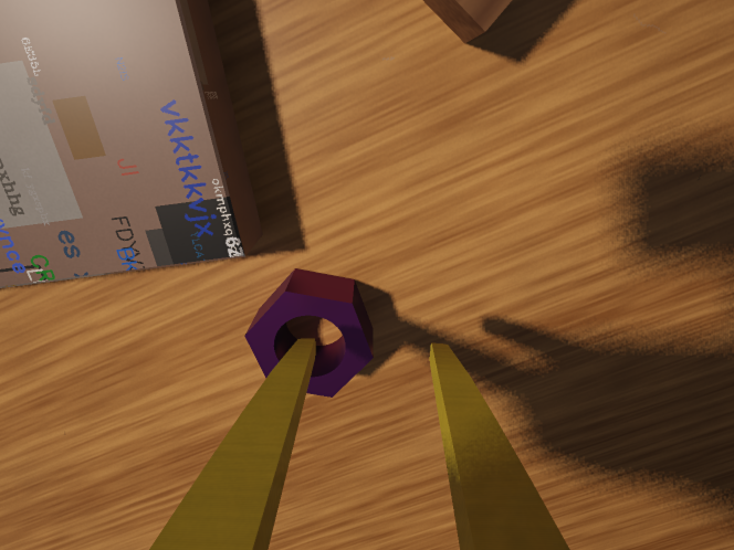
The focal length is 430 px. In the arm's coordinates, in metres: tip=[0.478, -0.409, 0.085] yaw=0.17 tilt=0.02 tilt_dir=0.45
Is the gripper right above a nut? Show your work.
Nut: at (320, 302)
Where the gripper would land: (372, 297)
Gap right in the picture ≈ -0.017 m
Gap up in the picture ≈ 0.008 m
Picture right, in the arm's axes = (cos(yaw), sin(yaw)) = (cos(0.17), sin(0.17)) = (0.986, 0.169)
Picture up, in the arm's axes = (-sin(yaw), cos(yaw)) = (-0.169, 0.986)
Move = gap right × picture right + gap up × picture up = -0.017 × (0.986, 0.169) + 0.008 × (-0.169, 0.986) = (-0.018, 0.005) m
Goal = tip + move = (0.478, -0.409) + (-0.018, 0.005) = (0.460, -0.404) m
Distance to move = √((-0.018)² + 0.005²) = 0.019 m
Lined up (within 0.02 m)? 0.019 < 0.02, so yes
